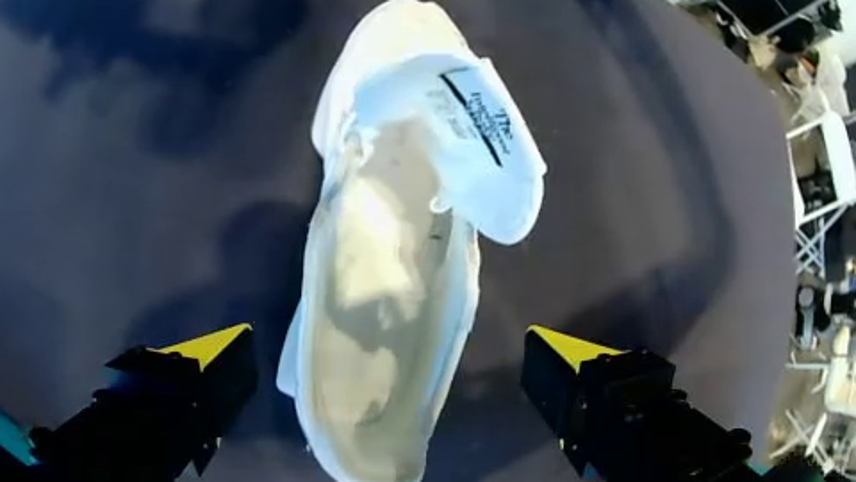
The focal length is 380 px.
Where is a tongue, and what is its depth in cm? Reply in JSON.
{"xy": [485, 152], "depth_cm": 12.0}
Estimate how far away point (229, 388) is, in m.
0.080
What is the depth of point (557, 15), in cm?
32.4
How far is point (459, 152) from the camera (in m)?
0.137
